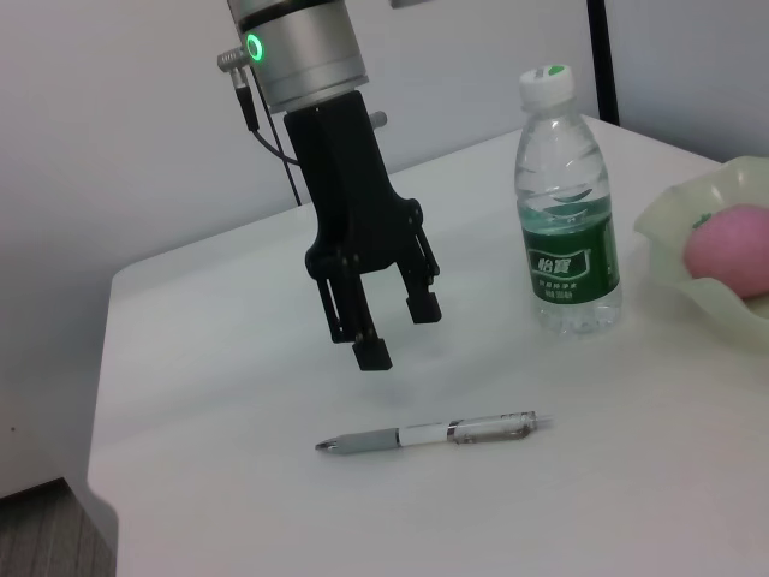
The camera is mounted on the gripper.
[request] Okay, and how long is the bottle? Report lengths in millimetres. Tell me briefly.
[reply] Roughly 178 millimeters at its longest.
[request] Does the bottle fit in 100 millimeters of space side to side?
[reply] yes
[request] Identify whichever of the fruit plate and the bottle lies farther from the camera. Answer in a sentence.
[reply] The fruit plate is the more distant one.
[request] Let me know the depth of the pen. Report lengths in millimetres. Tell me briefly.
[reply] Maybe 437 millimeters.
